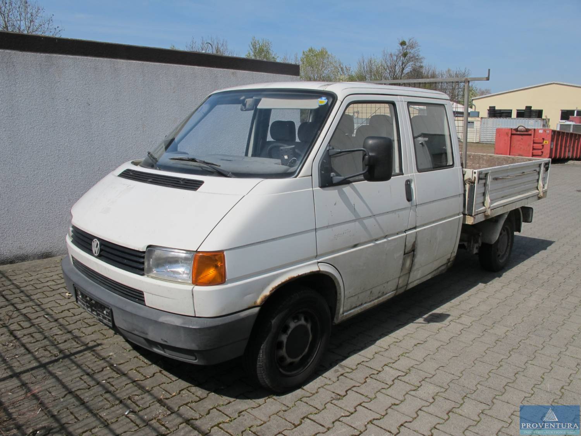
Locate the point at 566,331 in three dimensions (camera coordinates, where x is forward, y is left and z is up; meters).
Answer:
(4.79, -2.73, -1.13)

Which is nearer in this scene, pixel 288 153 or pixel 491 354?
pixel 288 153

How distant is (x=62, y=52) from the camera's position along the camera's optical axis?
6340mm

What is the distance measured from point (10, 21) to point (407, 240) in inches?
937

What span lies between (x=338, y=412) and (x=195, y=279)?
141 cm

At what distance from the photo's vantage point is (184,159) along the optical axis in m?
3.88

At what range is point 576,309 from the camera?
536 centimetres

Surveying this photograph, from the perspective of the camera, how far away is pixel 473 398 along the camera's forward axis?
362cm

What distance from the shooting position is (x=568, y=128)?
2808 cm

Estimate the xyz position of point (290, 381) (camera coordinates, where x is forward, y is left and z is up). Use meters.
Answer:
(3.58, 0.00, -1.21)

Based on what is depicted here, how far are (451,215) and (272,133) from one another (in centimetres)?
224

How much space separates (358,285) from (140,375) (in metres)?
1.88

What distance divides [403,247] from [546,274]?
3292 mm

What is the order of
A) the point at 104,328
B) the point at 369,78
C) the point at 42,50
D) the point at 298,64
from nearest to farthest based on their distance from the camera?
1. the point at 104,328
2. the point at 42,50
3. the point at 298,64
4. the point at 369,78

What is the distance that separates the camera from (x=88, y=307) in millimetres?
3537

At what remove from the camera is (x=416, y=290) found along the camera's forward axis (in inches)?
234

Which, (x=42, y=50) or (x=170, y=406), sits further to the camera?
(x=42, y=50)

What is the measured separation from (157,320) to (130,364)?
1169mm

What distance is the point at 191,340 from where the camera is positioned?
2.96 m

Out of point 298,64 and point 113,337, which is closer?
point 113,337

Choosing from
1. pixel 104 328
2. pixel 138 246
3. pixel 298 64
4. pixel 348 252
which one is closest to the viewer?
pixel 138 246

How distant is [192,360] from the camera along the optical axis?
10.1ft

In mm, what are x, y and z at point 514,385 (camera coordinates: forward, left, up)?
(3805, -1761, -1318)
